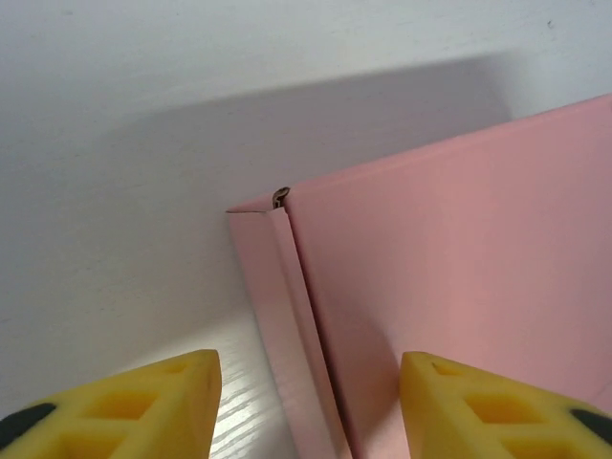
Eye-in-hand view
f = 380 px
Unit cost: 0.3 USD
Input: Report the depth value at the point located at column 459, row 259. No need to be exact. Don't use digits.
Output: nine centimetres
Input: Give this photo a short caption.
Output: Pink folded-edge object near yellow gripper fingers
Input: Compute the norm of the vector from the point located at column 459, row 259 to the point at column 593, row 83. No need to be exact. Don't use digits.
Output: nineteen centimetres
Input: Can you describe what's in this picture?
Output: A flat-sided pink object with a narrow strip along one edge sits on a pale grey surface, with two yellow gripper fingers at the bottom of the view.
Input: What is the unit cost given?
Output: The unit cost is 0.3 USD.
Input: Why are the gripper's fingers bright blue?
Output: The gripper's fingers aren't blue; they are yellow.
